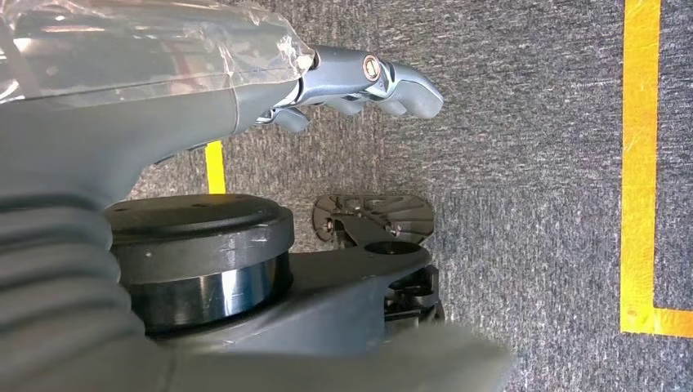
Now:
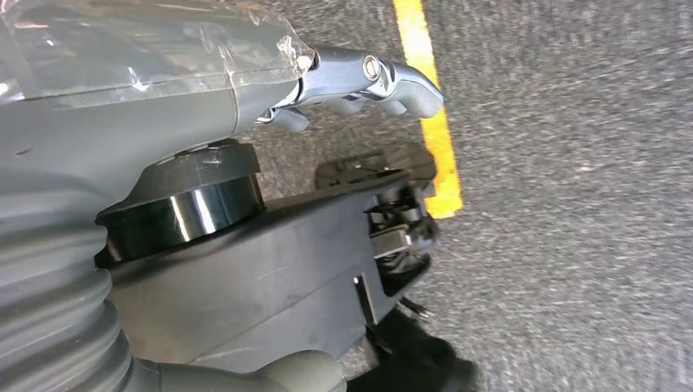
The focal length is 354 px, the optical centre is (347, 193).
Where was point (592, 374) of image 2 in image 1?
out of view
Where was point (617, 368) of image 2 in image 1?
out of view
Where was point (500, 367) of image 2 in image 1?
out of view
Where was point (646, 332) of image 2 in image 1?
out of view
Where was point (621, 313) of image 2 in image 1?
out of view
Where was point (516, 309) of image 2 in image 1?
out of view
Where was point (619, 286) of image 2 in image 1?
out of view
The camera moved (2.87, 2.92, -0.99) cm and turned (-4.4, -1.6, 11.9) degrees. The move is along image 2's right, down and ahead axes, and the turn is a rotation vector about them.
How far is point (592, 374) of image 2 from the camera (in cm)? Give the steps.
In image 1: out of view, so can't triangulate
Estimated depth ≈ 54.7 cm
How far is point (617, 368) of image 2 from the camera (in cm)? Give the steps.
In image 1: out of view, so can't triangulate
Estimated depth ≈ 53.7 cm
